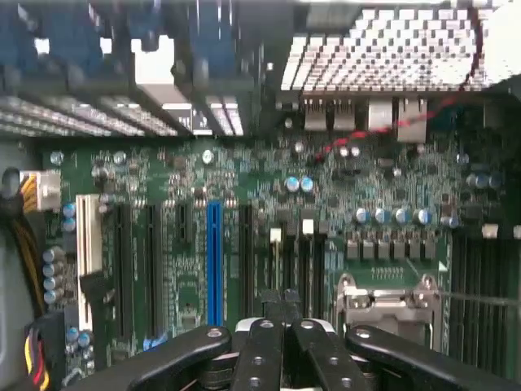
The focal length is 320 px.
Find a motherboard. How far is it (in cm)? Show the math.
Position in the image: (192, 226)
Endpoints: (43, 258), (450, 242)
Apparent span = √((450 - 43)² + (258 - 242)²) = 407 px
Physical span ≈ 27.2 cm
Distance = focal length · physical span / apparent span = 320 · 27.2 / 407 = 21.4 cm
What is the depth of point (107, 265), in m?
0.215
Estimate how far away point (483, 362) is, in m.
0.218
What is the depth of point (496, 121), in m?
0.191
